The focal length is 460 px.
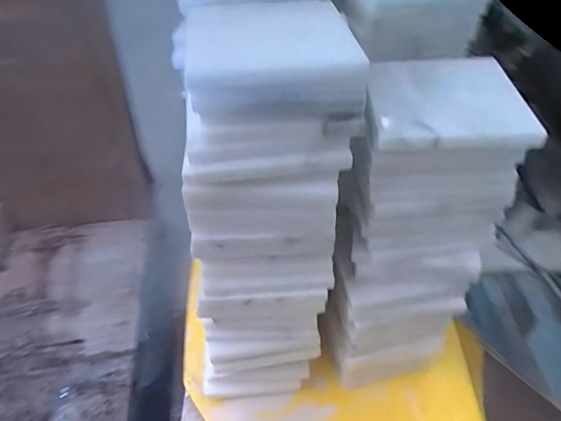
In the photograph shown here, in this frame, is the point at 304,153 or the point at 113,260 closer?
the point at 304,153

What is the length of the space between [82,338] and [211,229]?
100.0 centimetres

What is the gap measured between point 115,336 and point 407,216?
101.3 centimetres

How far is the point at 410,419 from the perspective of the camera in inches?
18.06

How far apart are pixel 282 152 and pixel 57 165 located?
1.306 meters

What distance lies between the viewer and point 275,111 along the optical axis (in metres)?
0.267

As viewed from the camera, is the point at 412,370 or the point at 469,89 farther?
the point at 412,370

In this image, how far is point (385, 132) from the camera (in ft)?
0.933

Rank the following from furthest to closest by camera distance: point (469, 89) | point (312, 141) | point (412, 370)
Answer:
point (412, 370), point (469, 89), point (312, 141)

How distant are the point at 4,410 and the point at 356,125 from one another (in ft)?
3.638

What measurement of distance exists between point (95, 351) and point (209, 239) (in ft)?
3.148

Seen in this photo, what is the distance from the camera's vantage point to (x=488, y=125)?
28.2 cm

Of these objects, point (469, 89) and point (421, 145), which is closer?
point (421, 145)

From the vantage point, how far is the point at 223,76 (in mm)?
252

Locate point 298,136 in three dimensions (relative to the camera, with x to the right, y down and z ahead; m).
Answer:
(0.011, -0.045, 0.278)

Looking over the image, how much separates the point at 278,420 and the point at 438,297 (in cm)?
21.5

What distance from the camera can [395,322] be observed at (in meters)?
0.404

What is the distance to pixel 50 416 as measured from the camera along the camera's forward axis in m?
1.017

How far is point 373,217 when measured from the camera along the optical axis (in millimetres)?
339

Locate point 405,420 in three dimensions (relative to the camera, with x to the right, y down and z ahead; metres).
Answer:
(0.125, 0.209, 0.460)

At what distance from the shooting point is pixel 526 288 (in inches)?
49.12

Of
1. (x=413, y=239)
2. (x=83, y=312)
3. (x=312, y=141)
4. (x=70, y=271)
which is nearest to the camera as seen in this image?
(x=312, y=141)

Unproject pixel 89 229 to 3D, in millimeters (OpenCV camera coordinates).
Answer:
(-600, 60, 1441)
